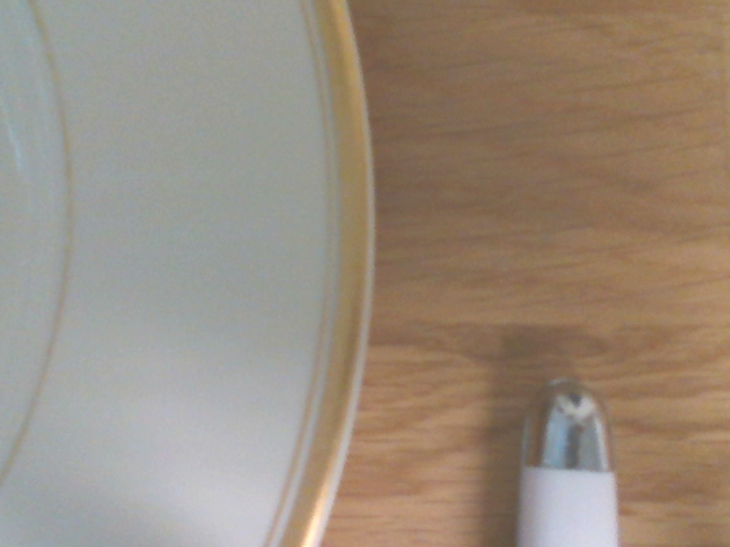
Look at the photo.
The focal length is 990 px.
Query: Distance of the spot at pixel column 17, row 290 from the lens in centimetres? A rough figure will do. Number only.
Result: 14
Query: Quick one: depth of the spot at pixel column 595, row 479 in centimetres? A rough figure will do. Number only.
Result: 14
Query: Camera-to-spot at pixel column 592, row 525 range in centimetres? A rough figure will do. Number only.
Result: 14
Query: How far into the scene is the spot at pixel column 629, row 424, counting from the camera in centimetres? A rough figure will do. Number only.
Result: 15
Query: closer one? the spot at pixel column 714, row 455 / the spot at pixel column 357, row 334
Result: spot at pixel column 357, row 334
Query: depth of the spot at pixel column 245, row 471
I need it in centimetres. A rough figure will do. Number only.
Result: 13
